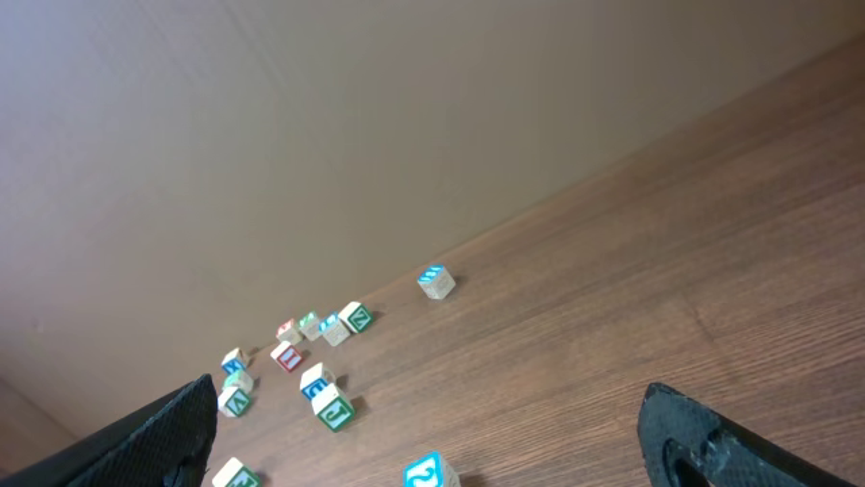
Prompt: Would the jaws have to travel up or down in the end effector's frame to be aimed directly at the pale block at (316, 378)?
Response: down

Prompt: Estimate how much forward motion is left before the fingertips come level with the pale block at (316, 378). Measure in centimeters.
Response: about 31.3 cm

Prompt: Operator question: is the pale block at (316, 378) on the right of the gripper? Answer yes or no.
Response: no

